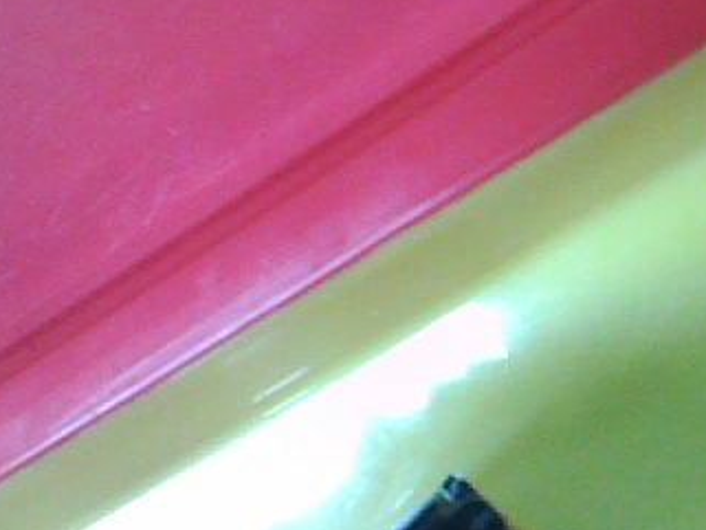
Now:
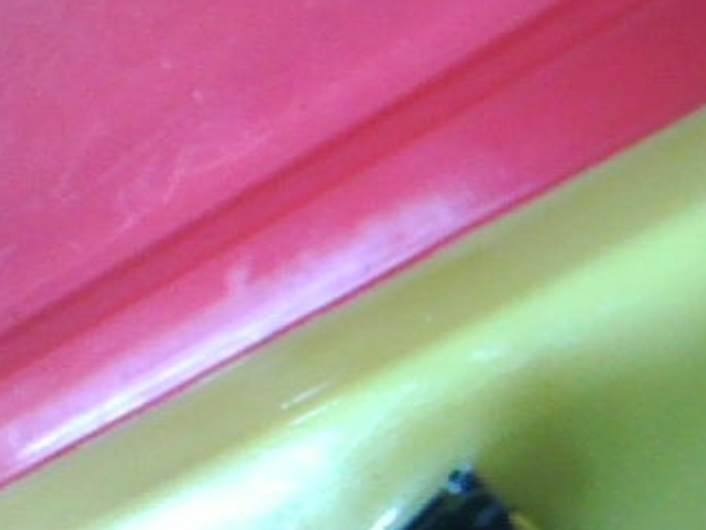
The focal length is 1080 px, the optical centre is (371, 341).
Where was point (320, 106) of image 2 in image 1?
[278, 136]
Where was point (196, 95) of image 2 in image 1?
[172, 131]
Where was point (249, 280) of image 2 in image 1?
[218, 283]
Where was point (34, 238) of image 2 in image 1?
[33, 262]
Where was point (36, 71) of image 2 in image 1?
[31, 117]
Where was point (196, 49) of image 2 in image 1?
[170, 91]
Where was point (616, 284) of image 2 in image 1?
[541, 278]
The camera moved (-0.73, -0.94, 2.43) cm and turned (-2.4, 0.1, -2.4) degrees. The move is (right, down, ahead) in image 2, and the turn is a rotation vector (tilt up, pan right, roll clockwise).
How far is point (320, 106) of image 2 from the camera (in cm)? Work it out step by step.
Match in image 1: (278, 136)
Lens distortion: small
Corrected for the turn = (278, 136) rotated by (2.4, -0.1, 2.4) degrees = (285, 85)
Shift in x = 285 − 320 = -35 px
Pixels from centre = 285 − 371 = -86 px
Depth = (focal length × move right − pixels from centre × move ahead) ÷ shift = (1080 × (-0.73) − (-86) × 2.43) ÷ (-35) = (-788.4 − (-208.98)) ÷ (-35) = -579.42 ÷ (-35) = 16.6 cm
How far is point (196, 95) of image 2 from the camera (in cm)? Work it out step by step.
Match in image 1: (172, 131)
Lens distortion: small
Corrected for the turn = (172, 131) rotated by (2.4, -0.1, 2.4) degrees = (178, 75)
Shift in y = 75 − 95 = -20 px
Pixels from centre = 75 − 341 = -266 px
Depth = (focal length × move down − pixels from centre × move ahead) ÷ shift = (1080 × (-0.94) − (-266) × 2.43) ÷ (-20) = (-1015.2 − (-646.38)) ÷ (-20) = -368.82 ÷ (-20) = 18.4 cm
